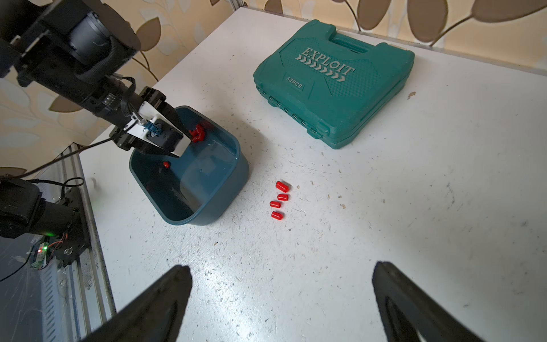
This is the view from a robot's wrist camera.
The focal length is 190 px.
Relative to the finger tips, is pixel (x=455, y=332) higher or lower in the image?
Pixel (x=455, y=332) is lower in the image.
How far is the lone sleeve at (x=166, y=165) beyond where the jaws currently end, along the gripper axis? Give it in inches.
I'd say 12.6 inches.
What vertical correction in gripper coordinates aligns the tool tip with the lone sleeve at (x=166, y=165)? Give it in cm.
It's 9.8 centimeters down.
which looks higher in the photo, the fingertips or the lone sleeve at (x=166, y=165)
In the photo, the lone sleeve at (x=166, y=165) appears higher than the fingertips.
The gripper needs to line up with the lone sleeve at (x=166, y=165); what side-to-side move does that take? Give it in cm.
Close to 25.0 centimeters left.
